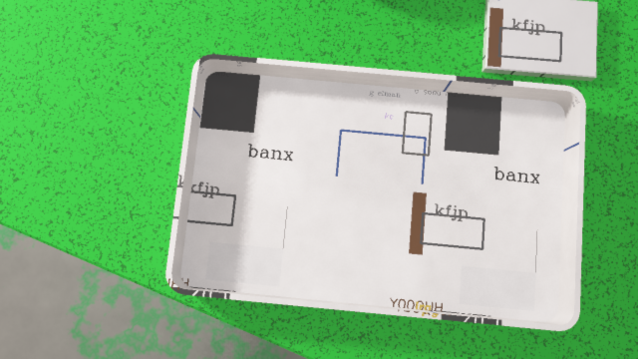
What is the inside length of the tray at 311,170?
260 mm
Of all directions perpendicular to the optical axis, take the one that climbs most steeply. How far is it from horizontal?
9°
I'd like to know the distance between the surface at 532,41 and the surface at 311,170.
184 mm
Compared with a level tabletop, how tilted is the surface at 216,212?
0°
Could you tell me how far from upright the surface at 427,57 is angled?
90°
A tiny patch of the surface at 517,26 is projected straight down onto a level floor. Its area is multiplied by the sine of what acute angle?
90°
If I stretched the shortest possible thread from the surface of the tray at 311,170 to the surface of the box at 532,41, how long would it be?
15 mm
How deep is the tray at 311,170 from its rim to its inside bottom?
26 mm
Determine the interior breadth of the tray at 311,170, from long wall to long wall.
155 mm
